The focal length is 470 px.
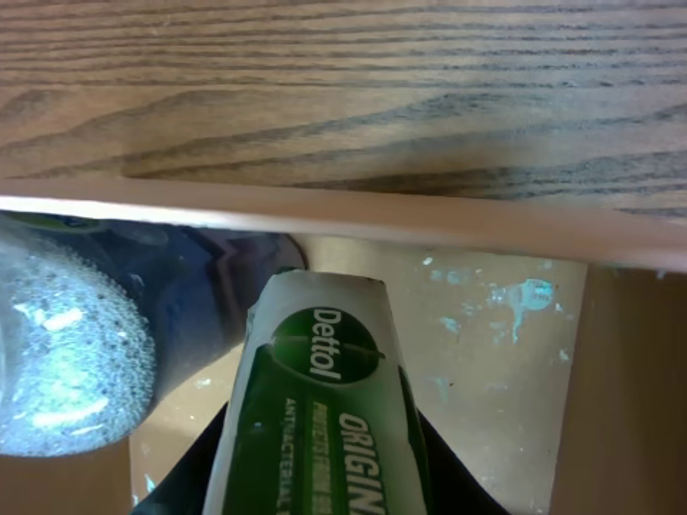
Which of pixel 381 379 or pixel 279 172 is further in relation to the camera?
pixel 279 172

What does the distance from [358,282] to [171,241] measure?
47mm

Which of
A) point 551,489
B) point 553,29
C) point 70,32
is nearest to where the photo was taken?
point 553,29

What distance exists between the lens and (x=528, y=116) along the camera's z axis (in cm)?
15.2

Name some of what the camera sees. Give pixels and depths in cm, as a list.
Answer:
- green-and-white Dettol packet (322, 415): 6.7 cm

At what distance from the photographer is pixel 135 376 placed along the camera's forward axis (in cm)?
8.7

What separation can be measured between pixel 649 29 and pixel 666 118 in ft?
0.087

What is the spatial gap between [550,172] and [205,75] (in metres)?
0.131

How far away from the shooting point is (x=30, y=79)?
0.200m

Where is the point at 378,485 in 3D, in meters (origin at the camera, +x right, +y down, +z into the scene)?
(0.004, 0.029, 0.059)

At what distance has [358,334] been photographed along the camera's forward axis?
0.289 feet

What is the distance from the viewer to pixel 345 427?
0.066m

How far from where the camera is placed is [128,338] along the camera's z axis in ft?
0.279

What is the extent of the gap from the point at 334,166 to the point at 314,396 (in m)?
0.115

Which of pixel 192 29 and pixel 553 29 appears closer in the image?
pixel 553 29

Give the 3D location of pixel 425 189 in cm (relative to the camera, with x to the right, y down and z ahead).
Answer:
(2.8, -2.4, 16.4)

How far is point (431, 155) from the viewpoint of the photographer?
16.2cm

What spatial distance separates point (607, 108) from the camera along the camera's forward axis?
14.7 centimetres
